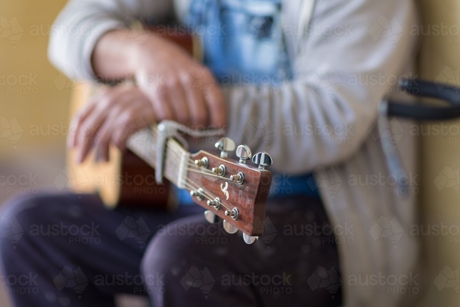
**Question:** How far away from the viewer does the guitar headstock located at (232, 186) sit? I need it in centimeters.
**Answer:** 79.8 centimeters

